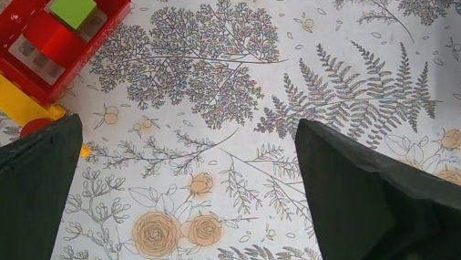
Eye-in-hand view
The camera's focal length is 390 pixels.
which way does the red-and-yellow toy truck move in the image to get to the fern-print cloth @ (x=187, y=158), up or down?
down
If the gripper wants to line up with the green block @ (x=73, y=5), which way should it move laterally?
left
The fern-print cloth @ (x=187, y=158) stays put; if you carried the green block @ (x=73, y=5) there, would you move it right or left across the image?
right
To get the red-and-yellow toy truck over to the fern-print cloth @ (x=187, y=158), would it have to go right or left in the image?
right
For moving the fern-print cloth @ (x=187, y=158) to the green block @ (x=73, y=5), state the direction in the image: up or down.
up
